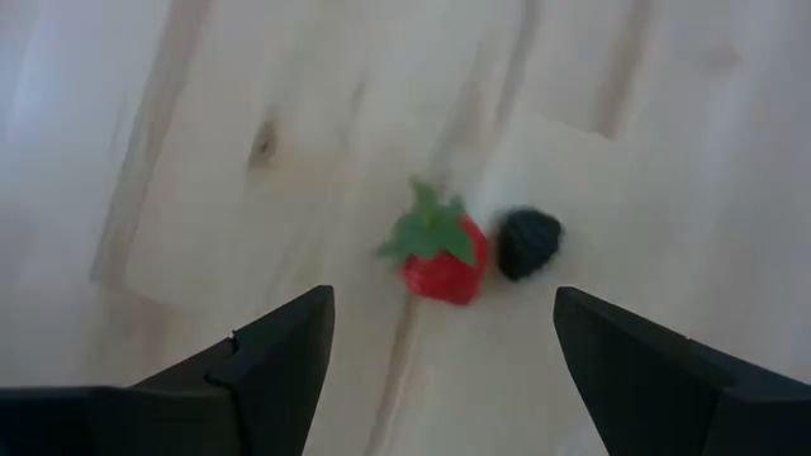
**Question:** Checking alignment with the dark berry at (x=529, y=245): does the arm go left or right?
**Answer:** Right.

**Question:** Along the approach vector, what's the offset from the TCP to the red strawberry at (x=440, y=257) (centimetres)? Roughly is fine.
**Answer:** 3 centimetres.

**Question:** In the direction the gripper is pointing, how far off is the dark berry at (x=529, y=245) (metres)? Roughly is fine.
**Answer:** 0.04 metres.

